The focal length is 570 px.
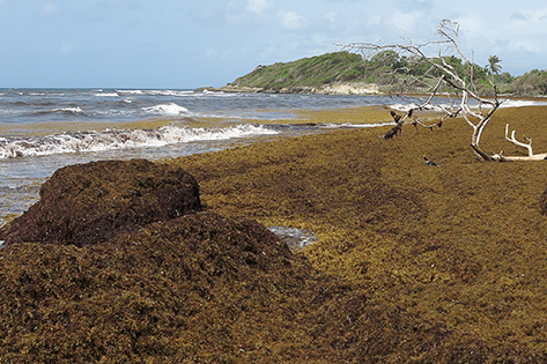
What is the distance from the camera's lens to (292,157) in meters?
14.6

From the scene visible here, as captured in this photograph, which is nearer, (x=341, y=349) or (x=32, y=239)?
(x=341, y=349)

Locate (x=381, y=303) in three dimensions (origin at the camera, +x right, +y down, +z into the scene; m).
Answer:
(0.95, 1.04, 5.01)

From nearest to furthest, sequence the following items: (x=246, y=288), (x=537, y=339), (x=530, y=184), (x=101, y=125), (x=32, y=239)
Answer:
(x=537, y=339), (x=246, y=288), (x=32, y=239), (x=530, y=184), (x=101, y=125)

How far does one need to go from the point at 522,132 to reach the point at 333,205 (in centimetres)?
1304

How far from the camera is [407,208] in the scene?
8.95 meters

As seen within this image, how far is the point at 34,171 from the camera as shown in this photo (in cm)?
1454

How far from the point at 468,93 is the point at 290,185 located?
18.9ft

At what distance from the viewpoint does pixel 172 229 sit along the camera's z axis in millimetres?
5746

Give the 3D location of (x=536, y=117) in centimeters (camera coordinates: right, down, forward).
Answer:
(1280, -307, 2590)

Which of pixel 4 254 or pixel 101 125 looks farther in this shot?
pixel 101 125

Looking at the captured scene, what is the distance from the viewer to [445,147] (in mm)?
15199

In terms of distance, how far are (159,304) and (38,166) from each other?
1192 cm

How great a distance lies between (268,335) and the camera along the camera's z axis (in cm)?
453

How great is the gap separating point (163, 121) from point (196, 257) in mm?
24031

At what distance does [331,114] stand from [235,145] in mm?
17411

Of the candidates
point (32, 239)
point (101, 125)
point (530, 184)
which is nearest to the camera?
point (32, 239)

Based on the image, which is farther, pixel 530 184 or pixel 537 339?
pixel 530 184

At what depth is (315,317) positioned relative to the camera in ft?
16.1

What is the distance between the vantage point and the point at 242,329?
4.57 metres

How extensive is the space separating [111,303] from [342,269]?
264 centimetres

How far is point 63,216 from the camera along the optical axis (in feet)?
25.8

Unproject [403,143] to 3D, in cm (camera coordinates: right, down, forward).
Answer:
(390, -113, 1663)
